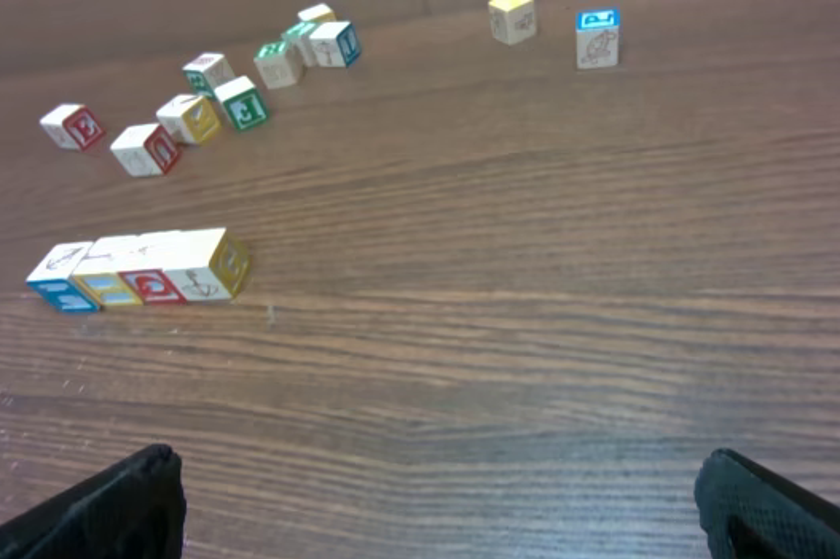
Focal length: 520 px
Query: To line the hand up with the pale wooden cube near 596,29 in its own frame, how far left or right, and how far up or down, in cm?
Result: 10.0 centimetres right and 8.5 centimetres up
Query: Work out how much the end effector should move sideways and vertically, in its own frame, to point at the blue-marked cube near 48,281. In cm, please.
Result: 23.6 centimetres left and 5.1 centimetres down
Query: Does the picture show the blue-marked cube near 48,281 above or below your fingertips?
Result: Above
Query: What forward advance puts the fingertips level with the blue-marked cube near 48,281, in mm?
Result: Approximately 198 millimetres
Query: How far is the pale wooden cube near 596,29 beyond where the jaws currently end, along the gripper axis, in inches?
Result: Approximately 13.3 inches
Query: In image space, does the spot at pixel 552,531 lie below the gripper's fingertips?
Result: Yes
